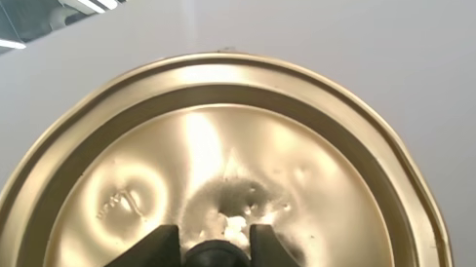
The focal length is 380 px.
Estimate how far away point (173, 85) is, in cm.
14.5
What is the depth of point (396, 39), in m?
0.275
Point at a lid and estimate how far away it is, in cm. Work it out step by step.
Pixel: (213, 144)
Edges: (11, 177), (444, 226)
Apparent size = √((444 − 11)² + (226 − 177)²) = 436 px
Real size ≈ 15.6 cm
Depth = focal length × real size / apparent size = 380 × 15.6 / 436 = 13.6 cm
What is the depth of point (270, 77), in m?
0.146
